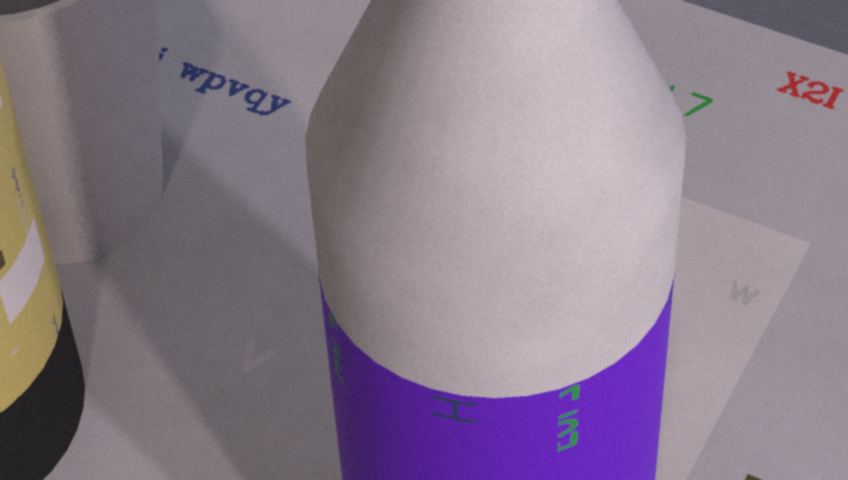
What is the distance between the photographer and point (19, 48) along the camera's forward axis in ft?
1.824

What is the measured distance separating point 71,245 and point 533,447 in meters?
0.241

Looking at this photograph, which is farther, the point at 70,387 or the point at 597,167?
the point at 70,387

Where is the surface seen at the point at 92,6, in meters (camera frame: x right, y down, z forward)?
(-0.088, -0.062, 0.556)

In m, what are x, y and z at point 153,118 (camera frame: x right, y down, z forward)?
(-0.081, -0.036, 0.623)

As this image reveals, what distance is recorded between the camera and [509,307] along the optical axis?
1.308ft

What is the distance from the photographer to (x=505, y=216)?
38.7 centimetres

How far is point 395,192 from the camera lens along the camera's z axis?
0.392 m

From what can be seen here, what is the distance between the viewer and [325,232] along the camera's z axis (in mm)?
414

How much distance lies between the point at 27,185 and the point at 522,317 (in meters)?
0.185

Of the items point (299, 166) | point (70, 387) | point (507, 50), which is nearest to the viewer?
point (507, 50)

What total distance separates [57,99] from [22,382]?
0.260 feet

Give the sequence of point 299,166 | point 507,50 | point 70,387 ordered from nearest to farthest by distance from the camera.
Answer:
point 507,50
point 70,387
point 299,166

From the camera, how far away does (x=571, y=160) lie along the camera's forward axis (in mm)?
385

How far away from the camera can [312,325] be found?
2.047 feet

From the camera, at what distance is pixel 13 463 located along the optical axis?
0.576 meters

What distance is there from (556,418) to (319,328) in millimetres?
202

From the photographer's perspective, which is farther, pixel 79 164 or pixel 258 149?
pixel 258 149

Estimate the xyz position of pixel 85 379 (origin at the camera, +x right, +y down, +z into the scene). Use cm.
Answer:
(-9.9, 4.1, 61.4)

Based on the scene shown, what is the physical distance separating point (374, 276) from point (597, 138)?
52 millimetres

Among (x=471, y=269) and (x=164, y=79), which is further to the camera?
(x=164, y=79)

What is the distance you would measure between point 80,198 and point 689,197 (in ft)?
0.614

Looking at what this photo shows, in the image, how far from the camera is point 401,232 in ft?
1.293
